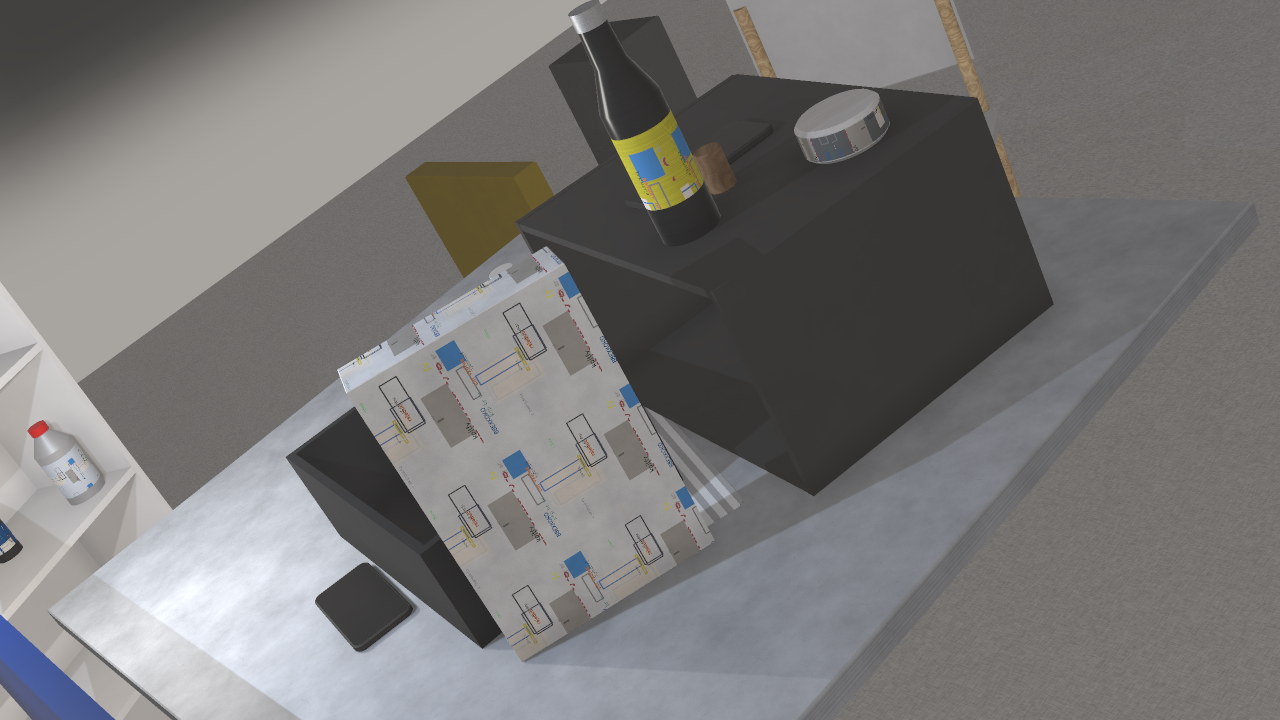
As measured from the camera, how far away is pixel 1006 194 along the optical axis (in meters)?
1.359

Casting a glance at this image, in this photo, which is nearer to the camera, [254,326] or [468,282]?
[468,282]

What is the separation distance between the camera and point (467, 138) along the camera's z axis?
6082 mm

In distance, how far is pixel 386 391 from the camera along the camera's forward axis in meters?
1.191

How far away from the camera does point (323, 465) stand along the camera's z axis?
64.66 inches

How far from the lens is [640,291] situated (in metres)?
1.680

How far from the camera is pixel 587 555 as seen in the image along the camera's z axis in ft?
4.269

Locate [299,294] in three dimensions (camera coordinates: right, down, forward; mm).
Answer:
(-1257, -242, 5350)

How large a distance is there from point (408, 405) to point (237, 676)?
0.493 meters

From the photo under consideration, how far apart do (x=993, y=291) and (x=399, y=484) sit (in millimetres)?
726

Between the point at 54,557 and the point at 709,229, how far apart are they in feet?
4.521

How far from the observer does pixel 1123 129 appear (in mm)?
3560

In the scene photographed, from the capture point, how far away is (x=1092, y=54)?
4.005m

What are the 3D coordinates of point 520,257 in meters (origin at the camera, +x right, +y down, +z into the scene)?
(-0.179, -0.153, 2.168)

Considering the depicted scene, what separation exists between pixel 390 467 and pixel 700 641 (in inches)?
22.89

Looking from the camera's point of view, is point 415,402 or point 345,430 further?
point 345,430

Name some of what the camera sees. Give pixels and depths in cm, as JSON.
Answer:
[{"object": "cylinder", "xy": [715, 168], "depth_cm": 139.0}, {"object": "bottle", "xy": [645, 134], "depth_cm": 128.9}]

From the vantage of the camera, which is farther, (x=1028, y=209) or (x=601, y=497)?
(x=1028, y=209)
